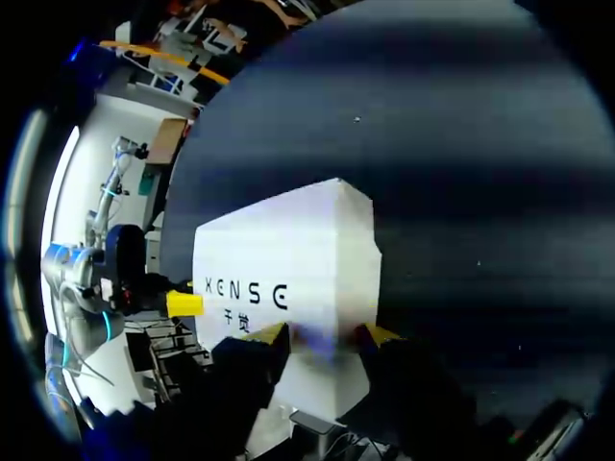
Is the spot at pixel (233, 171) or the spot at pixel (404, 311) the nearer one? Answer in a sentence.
In the depth comparison of the spot at pixel (233, 171) and the spot at pixel (404, 311), the closer one is the spot at pixel (404, 311).

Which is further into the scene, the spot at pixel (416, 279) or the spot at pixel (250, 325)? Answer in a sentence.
As for the spot at pixel (416, 279) and the spot at pixel (250, 325), the farther away is the spot at pixel (250, 325).

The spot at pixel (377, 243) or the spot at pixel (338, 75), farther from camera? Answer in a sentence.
Of the spot at pixel (377, 243) and the spot at pixel (338, 75), the more remote from the camera is the spot at pixel (338, 75).

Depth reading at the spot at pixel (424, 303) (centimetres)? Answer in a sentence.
From where the picture was taken, the spot at pixel (424, 303) is about 10.7cm away.

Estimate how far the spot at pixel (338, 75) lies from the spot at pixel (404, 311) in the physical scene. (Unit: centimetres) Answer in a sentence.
The distance of the spot at pixel (404, 311) from the spot at pixel (338, 75) is about 24.2cm.

